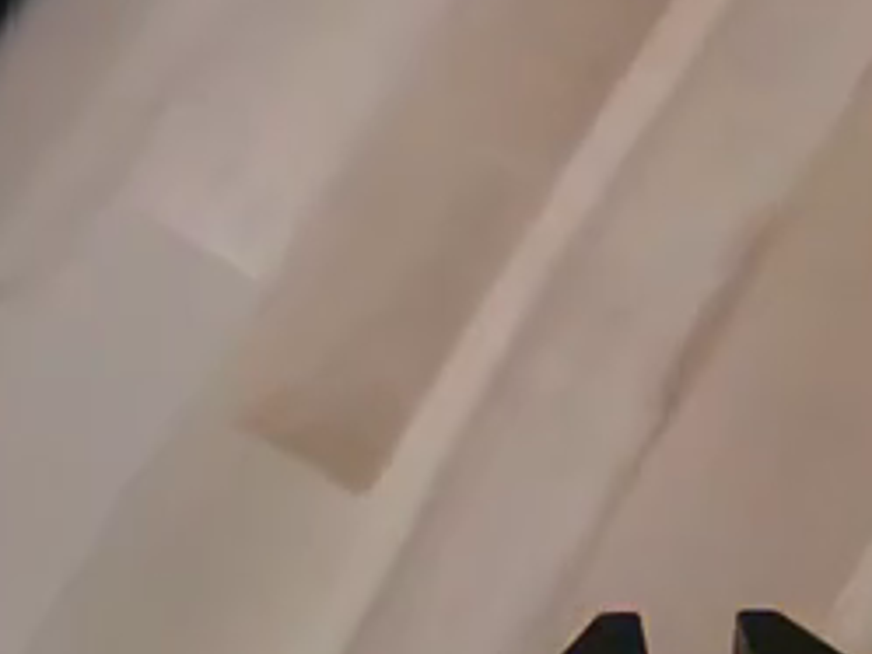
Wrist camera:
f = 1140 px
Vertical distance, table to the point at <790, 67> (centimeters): 0.0
